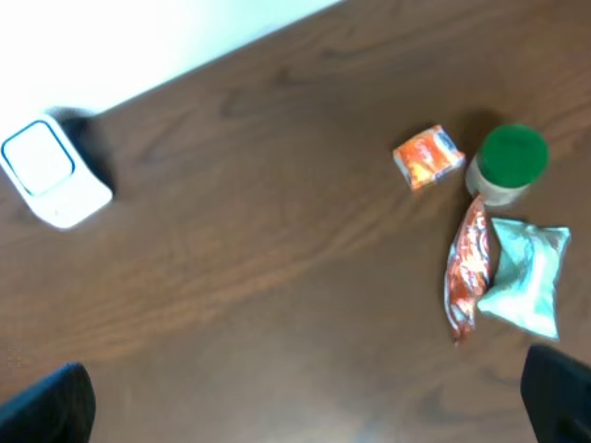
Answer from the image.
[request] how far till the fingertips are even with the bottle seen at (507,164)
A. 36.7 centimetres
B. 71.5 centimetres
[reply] A
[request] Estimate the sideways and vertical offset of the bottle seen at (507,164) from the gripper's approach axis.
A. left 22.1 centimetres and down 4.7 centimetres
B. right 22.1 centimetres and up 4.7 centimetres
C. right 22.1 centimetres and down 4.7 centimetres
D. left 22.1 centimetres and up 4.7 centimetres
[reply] C
